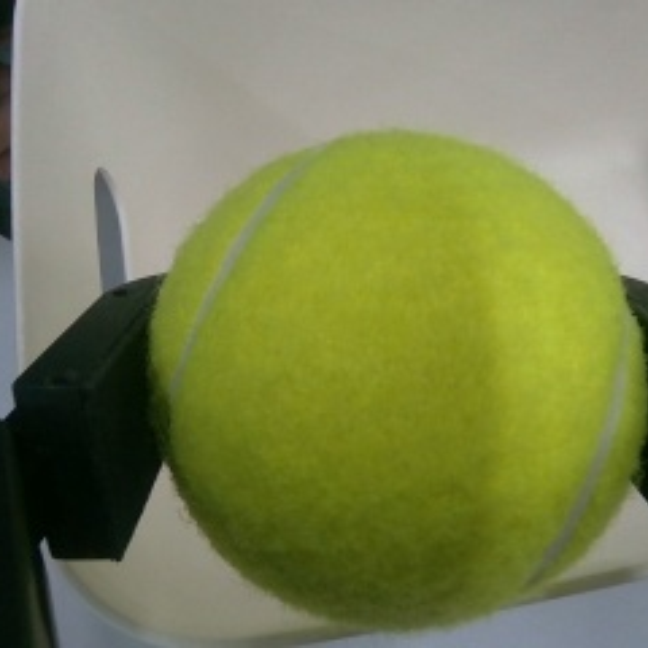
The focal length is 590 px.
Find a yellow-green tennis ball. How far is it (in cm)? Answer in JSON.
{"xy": [398, 349], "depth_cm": 6.4}
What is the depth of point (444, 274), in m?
0.066
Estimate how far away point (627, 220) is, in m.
0.284
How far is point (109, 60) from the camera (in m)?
0.177
